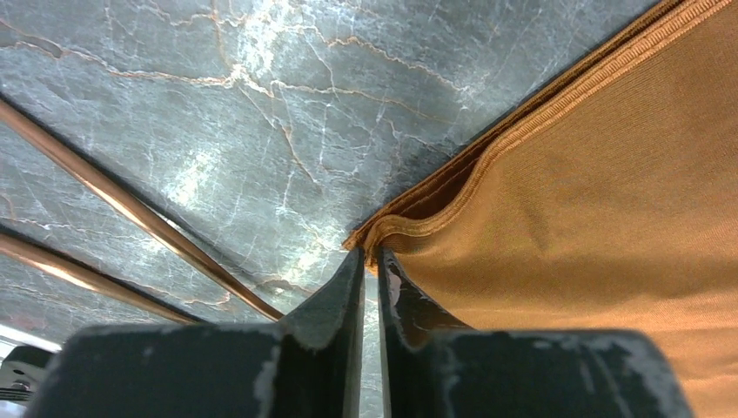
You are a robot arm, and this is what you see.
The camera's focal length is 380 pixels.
When laying out callouts, which side of the slender copper utensil at (63,156), right or left, is nearer the gripper? right
If the camera pans right, will the slender copper utensil at (63,156) drift toward the middle of the frame? no
After exchanging the two side halves of this picture, would the right half contain the part of the cloth at (567,231)? no
